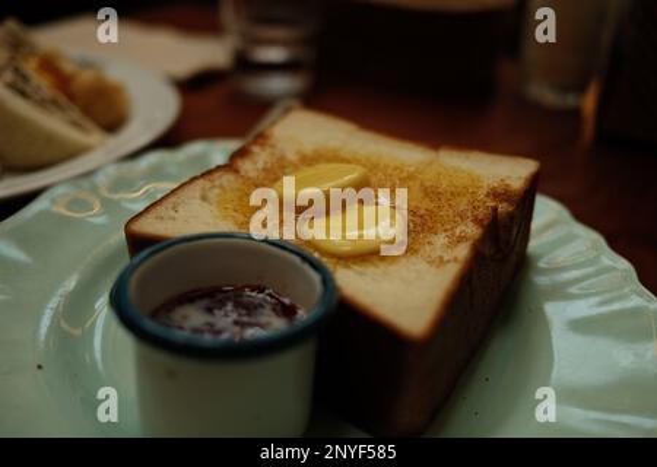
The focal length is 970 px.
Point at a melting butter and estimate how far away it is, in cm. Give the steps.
Pixel: (352, 229)
Edges: (305, 237), (400, 221)
Span in pixels = sqrt((400 - 305)^2 + (237 - 221)^2) = 96 px
Physical span ≈ 3.2 cm
Distance = focal length * physical span / span in pixels = 970 * 3.2 / 96 = 32.3 cm
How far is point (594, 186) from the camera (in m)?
0.478
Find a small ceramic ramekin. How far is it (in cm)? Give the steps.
Pixel: (222, 365)
Edges: (205, 234), (240, 435)
Span in pixels = sqrt((240 - 205)^2 + (435 - 234)^2) = 204 px
Physical span ≈ 5.9 cm
Distance = focal length * physical span / span in pixels = 970 * 5.9 / 204 = 28.1 cm
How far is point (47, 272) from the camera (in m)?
0.356
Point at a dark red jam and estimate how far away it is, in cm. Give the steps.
Pixel: (229, 313)
Edges: (152, 314), (304, 311)
Span in pixels = sqrt((304 - 152)^2 + (314 - 311)^2) = 152 px
Physical span ≈ 4.5 cm
Distance = focal length * physical span / span in pixels = 970 * 4.5 / 152 = 28.7 cm
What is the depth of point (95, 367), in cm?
33.1
